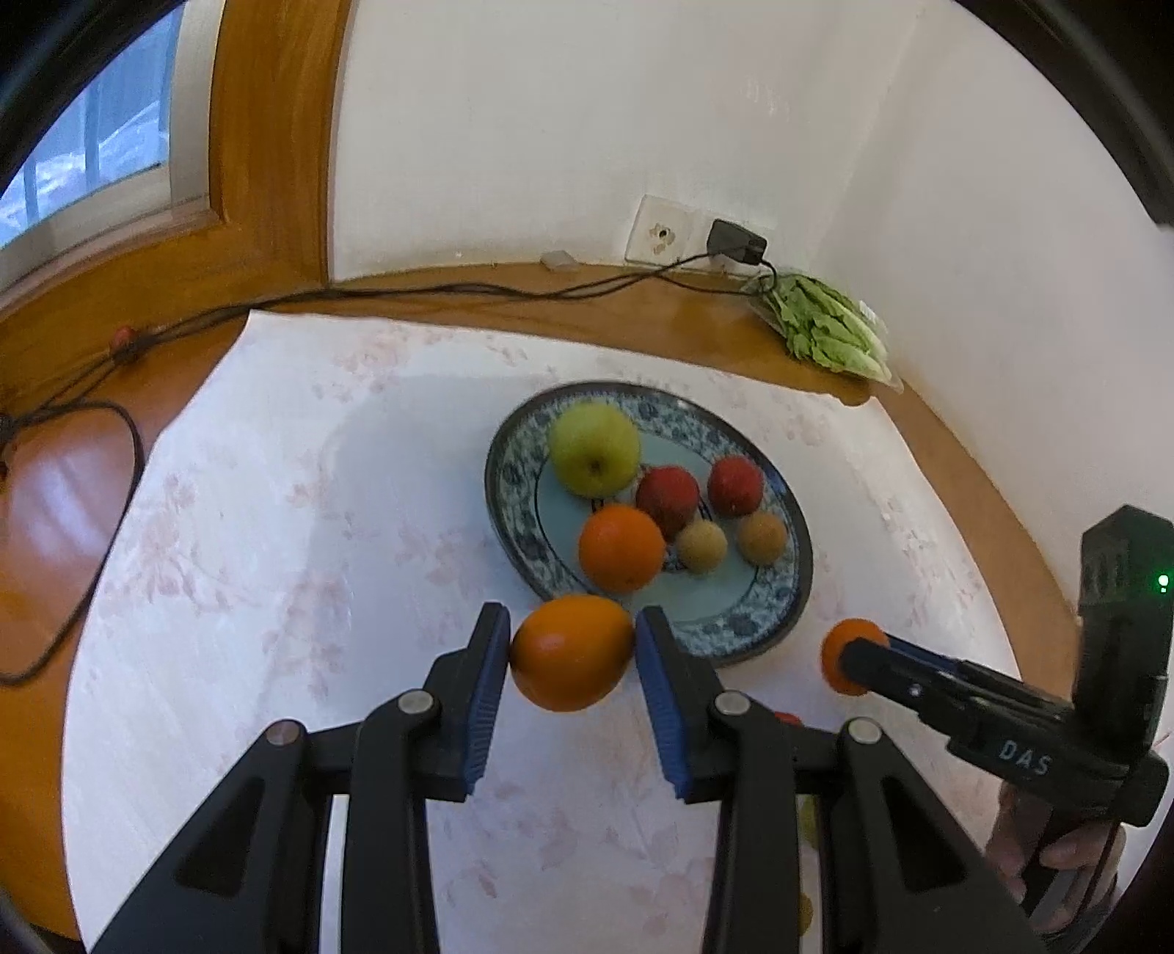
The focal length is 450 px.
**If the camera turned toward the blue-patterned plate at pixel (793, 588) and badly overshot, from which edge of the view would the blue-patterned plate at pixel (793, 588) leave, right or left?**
left

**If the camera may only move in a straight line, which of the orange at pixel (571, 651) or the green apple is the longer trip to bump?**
the green apple

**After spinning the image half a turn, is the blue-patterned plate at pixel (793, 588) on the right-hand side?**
no

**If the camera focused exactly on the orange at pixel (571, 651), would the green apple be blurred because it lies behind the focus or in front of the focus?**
behind the focus

